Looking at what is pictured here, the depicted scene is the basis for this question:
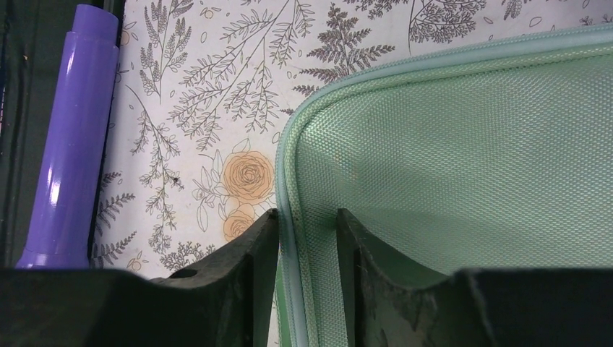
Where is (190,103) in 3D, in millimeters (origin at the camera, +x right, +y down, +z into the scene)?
(-89, -55, 232)

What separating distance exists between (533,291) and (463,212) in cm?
12.7

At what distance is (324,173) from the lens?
15.0 centimetres

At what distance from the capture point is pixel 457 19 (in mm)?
217

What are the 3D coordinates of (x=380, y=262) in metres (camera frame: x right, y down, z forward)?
(0.019, 0.022, 0.082)

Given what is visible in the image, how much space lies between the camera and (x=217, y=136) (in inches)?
9.19

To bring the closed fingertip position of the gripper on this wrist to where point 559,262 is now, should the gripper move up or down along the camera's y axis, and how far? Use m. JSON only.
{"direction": "down", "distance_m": 0.023}

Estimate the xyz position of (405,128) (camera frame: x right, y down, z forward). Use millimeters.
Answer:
(44, -23, 144)

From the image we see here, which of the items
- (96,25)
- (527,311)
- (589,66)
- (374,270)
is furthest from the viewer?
(96,25)

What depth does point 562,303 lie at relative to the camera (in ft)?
0.102

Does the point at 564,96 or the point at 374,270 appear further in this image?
the point at 564,96

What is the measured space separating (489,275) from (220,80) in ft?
0.751

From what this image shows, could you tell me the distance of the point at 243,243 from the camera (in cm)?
9.8

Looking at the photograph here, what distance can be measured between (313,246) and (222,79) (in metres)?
0.145

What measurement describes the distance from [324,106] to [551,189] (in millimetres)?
112

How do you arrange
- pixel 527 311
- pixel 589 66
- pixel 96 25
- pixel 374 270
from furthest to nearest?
pixel 96 25, pixel 589 66, pixel 374 270, pixel 527 311

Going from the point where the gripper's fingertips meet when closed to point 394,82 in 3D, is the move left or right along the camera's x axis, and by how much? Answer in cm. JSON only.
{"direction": "right", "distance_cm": 3.9}

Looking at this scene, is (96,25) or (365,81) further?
(96,25)

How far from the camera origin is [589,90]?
0.134m

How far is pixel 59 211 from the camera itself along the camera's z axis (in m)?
0.215

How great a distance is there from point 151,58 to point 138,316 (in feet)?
0.791

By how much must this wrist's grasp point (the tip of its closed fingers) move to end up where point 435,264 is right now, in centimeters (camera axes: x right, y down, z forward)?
(6.3, 2.5, 0.5)

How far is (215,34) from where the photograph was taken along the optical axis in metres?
0.226

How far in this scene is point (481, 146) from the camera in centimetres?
14.3

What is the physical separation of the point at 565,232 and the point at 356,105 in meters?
0.116

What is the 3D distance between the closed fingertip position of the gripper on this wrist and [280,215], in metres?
0.013

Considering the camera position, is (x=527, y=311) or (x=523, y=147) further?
(x=523, y=147)
